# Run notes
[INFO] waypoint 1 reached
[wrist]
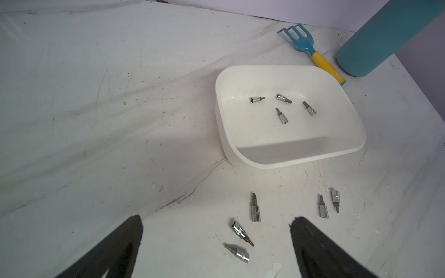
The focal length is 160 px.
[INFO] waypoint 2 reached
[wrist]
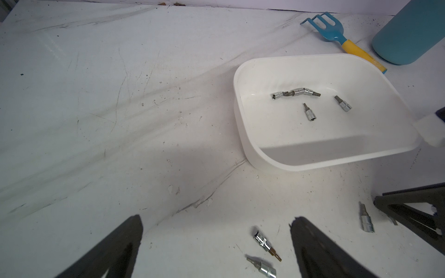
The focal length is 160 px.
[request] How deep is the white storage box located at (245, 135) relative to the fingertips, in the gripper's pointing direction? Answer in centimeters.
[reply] roughly 10.7 centimetres
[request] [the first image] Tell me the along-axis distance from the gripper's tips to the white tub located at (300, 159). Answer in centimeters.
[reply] roughly 11.2 centimetres
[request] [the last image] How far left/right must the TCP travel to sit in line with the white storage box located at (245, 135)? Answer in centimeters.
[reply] right 3.3 centimetres
